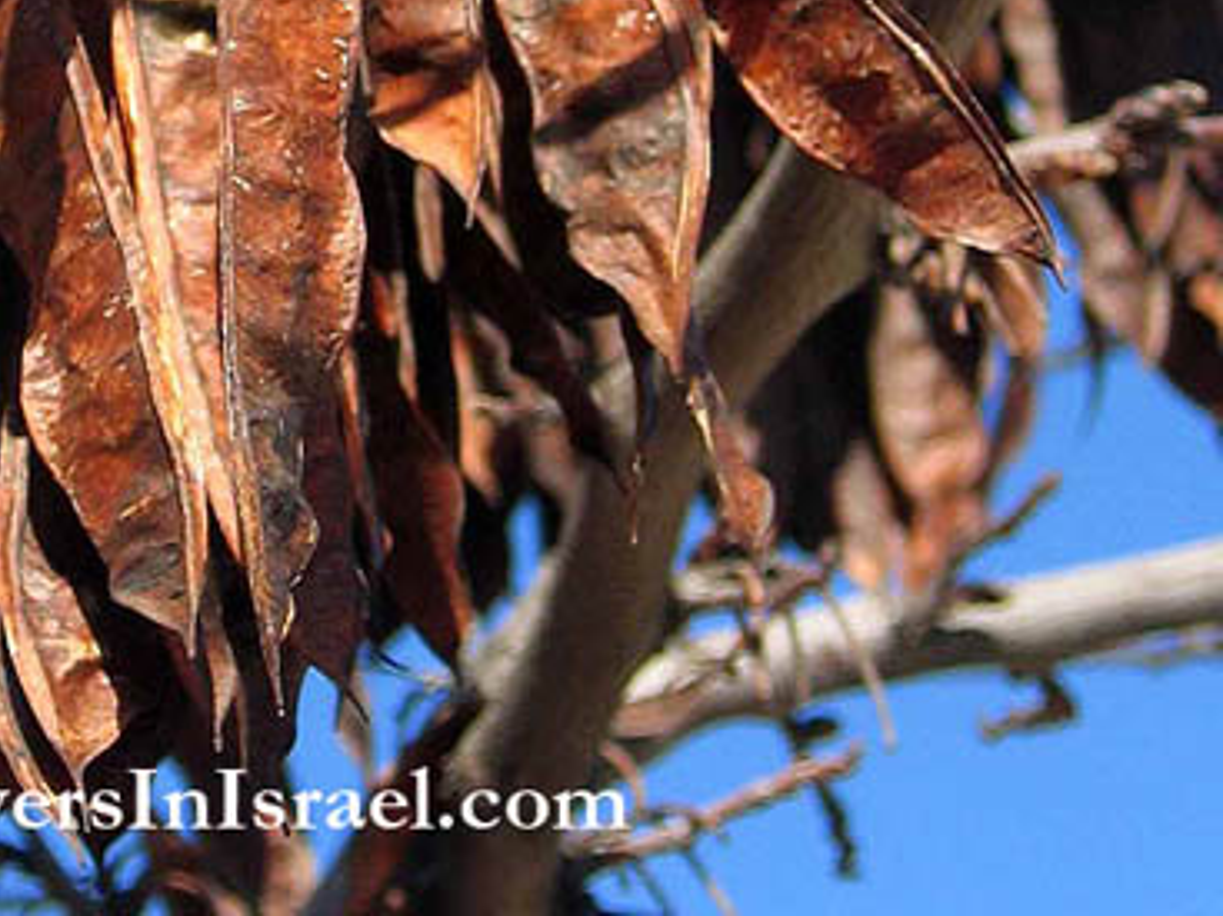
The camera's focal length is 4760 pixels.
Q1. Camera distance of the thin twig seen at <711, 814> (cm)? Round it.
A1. It's roughly 64 cm from the lens.

